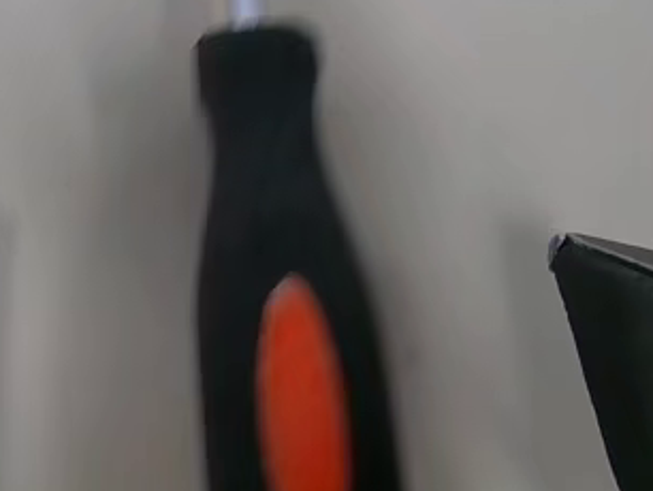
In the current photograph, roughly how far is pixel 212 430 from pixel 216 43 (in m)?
0.052

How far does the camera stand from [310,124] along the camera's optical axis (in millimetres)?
114

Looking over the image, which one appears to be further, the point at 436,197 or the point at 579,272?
the point at 436,197

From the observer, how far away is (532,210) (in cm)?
12.5

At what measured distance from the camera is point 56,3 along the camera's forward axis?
0.426ft

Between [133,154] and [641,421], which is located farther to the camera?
[133,154]

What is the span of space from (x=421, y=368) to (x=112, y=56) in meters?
0.066

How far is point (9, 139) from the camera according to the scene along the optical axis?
123mm

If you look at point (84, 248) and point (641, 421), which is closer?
point (641, 421)

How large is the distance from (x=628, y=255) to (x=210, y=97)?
57mm

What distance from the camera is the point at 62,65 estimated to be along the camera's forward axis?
0.415 feet

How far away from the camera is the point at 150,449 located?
0.111 metres

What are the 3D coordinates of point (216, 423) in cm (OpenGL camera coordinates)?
(-1.3, -2.1, -9.9)

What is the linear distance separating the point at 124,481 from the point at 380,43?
0.075 meters

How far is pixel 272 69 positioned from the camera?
113mm

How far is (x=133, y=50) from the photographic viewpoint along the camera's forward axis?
0.420ft

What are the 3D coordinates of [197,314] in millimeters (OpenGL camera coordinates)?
(-16, -9, -106)

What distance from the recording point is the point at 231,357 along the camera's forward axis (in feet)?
0.328

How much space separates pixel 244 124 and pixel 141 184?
2.1 cm

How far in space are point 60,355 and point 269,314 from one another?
0.034 metres

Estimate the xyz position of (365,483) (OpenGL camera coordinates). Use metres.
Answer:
(0.004, -0.027, -0.098)
